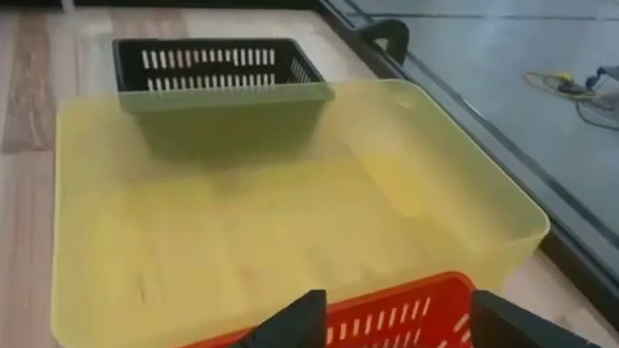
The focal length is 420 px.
Hey, can you tell whether the gripper is left or right of the red basket near [408, 320] in this picture? Left.
Hey, can you tell me whether the black slatted basket near [268, 115] is closer to the camera or farther from it than the red basket near [408, 320]? Farther.
Does the black slatted basket near [268, 115] need to move down or up in the image so that it reaches the red basket near [408, 320]? Down.
Is the gripper located left or right of the black slatted basket near [268, 115] in the camera view? Right.
